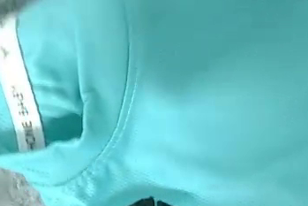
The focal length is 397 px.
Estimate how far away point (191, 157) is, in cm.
16.3
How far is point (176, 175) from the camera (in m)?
0.165
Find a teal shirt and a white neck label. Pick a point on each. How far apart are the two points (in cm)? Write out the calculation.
Teal shirt: at (268, 87), depth ≈ 15.7 cm
White neck label: at (17, 84), depth ≈ 15.5 cm
Difference across the image ≈ 9.8 cm
Depth difference = 15.7 − 15.5 = 0.2 cm
Total distance = √(difference across the image² + depth difference²) = √(9.8² + 0.2²) = 9.8 cm
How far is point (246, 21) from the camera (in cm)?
15.1
